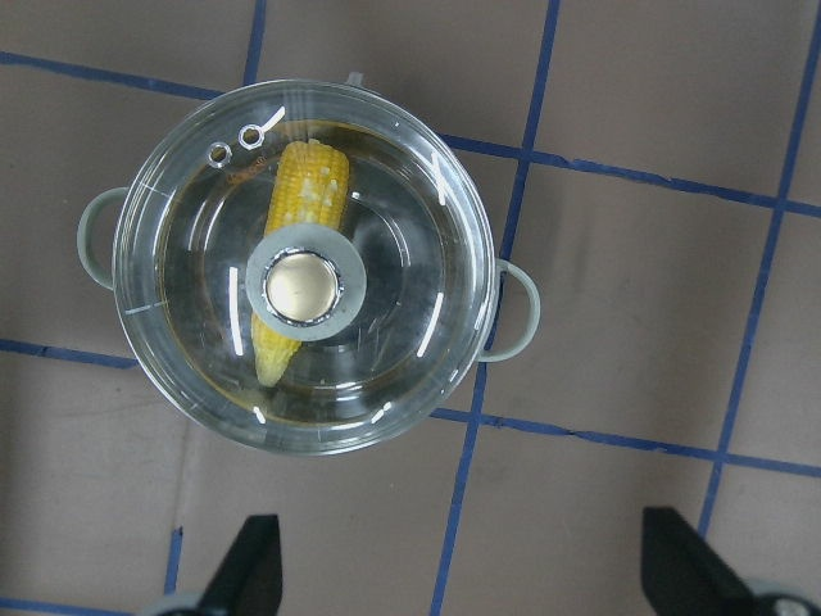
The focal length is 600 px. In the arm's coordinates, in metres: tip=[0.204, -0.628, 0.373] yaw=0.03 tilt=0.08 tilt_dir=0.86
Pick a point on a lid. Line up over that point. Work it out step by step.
Lid: pixel (305, 291)
Going straight down, the gripper lands at: (411, 372)
Offset right in the picture ≈ -0.060 m
Offset up in the picture ≈ 0.060 m
Picture right, in the arm's axes = (cos(yaw), sin(yaw)) = (cos(0.03), sin(0.03)) = (1.000, 0.030)
Picture up, in the arm's axes = (-sin(yaw), cos(yaw)) = (-0.030, 1.000)
Move = offset right * picture right + offset up * picture up = -0.060 * (1.000, 0.030) + 0.060 * (-0.030, 1.000) = (-0.062, 0.058) m
Target = tip + move = (0.204, -0.628) + (-0.062, 0.058) = (0.142, -0.570) m
Length of the move = sqrt((-0.062)^2 + 0.058^2) = 0.085 m
Lined up before moving (within 0.02 m)? 0.085 >= 0.02, so no
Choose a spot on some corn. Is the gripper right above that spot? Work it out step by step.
Corn: pixel (309, 193)
Going straight down, the gripper lands at: (411, 372)
Offset right in the picture ≈ -0.068 m
Offset up in the picture ≈ 0.128 m
Picture right, in the arm's axes = (cos(yaw), sin(yaw)) = (cos(0.03), sin(0.03)) = (1.000, 0.030)
Picture up, in the arm's axes = (-sin(yaw), cos(yaw)) = (-0.030, 1.000)
Move = offset right * picture right + offset up * picture up = -0.068 * (1.000, 0.030) + 0.128 * (-0.030, 1.000) = (-0.072, 0.126) m
Target = tip + move = (0.204, -0.628) + (-0.072, 0.126) = (0.132, -0.502) m
Length of the move = sqrt((-0.072)^2 + 0.126^2) = 0.145 m
Lined up (within 0.02 m)? 0.145 >= 0.02, so no
